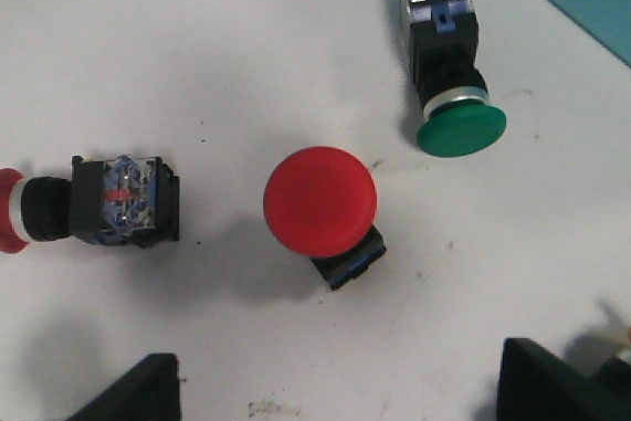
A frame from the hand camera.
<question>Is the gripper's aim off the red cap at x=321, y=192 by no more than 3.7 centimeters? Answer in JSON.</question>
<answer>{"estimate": true}</answer>
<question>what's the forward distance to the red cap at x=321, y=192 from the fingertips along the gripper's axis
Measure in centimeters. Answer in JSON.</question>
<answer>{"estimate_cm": 7.3}</answer>
